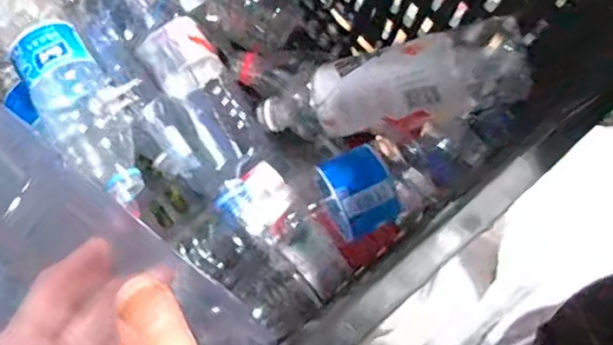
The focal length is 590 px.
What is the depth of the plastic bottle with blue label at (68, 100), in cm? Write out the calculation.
Endpoints: (22, 32), (144, 187)
Actual size ≈ 16.8 cm
Size in pixels = √((144 - 22)² + (187 - 32)²) = 197 px
Distance = focal length · actual size / size in pixels = 590 · 16.8 / 197 = 50.3 cm
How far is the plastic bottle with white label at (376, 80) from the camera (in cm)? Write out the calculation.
Endpoints: (259, 122), (524, 46)
Actual size ≈ 21.7 cm
Size in pixels = √((524 - 259)² + (122 - 46)²) = 276 px
Distance = focal length · actual size / size in pixels = 590 · 21.7 / 276 = 46.4 cm
